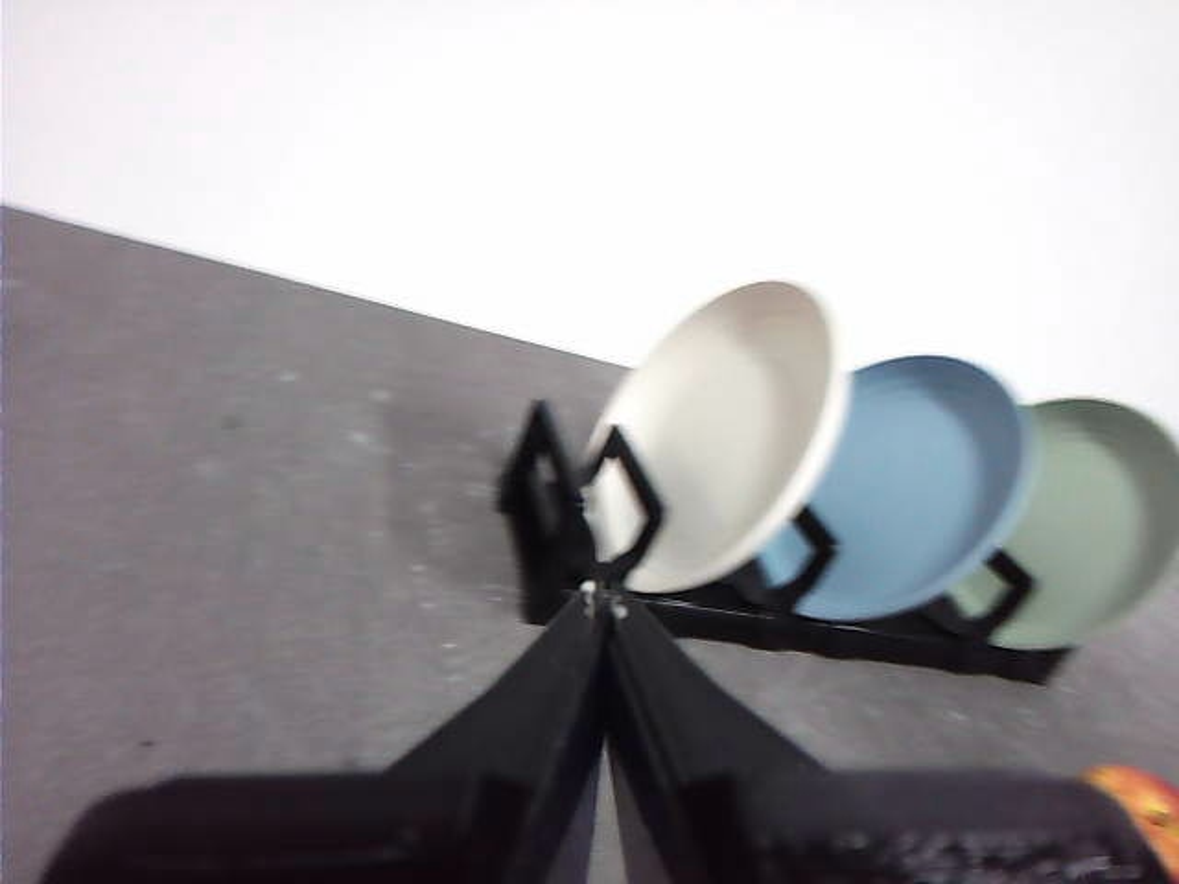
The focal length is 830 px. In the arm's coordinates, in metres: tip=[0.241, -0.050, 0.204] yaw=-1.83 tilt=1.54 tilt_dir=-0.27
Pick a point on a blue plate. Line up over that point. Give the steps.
Blue plate: pixel (923, 488)
Where the gripper would land: below the picture
Gap right in the picture: about 0.240 m
Gap up in the picture: about 0.364 m
Picture right, in the arm's axes = (cos(yaw), sin(yaw)) = (cos(-1.83), sin(-1.83)) = (-0.256, -0.967)
Picture up, in the arm's axes = (-sin(yaw), cos(yaw)) = (0.967, -0.256)
Move = gap right * picture right + gap up * picture up = 0.240 * (-0.256, -0.967) + 0.364 * (0.967, -0.256) = (0.291, -0.325) m
New position = tip + move = (0.241, -0.050) + (0.291, -0.325) = (0.532, -0.375) m
Length of the move = sqrt(0.291^2 + (-0.325)^2) = 0.436 m
Lined up to begin with (within 0.02 m)? 0.436 >= 0.02, so no
